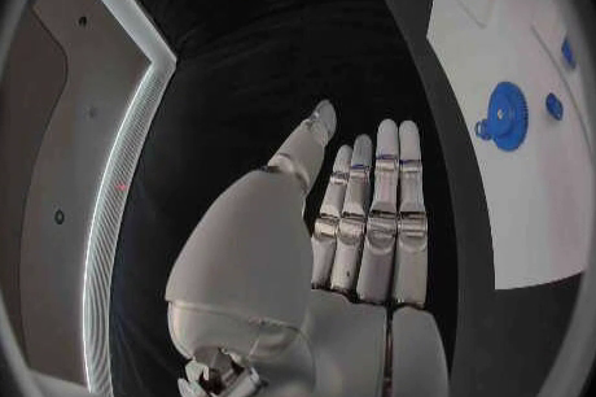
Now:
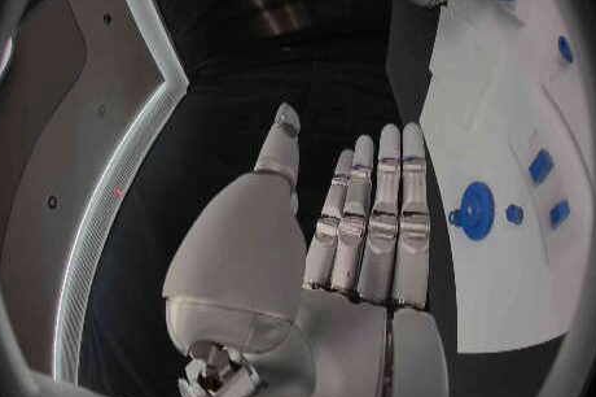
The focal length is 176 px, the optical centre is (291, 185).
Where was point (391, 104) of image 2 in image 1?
[396, 35]
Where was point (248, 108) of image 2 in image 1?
[240, 67]
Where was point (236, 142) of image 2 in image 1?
[232, 103]
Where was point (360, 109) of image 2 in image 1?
[359, 46]
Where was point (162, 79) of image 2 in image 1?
[149, 62]
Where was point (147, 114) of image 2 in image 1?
[138, 102]
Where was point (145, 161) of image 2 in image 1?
[145, 148]
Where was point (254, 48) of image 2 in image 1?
[239, 6]
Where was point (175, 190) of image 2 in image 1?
[177, 167]
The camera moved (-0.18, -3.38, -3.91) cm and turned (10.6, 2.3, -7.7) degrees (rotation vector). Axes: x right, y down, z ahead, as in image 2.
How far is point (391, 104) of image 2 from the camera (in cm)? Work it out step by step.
In image 1: (396, 35)
Lens distortion: too large to triangulate
Estimated depth ≈ 85.8 cm
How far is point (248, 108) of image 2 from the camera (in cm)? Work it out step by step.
In image 1: (240, 67)
Lens distortion: too large to triangulate
Estimated depth ≈ 112.1 cm
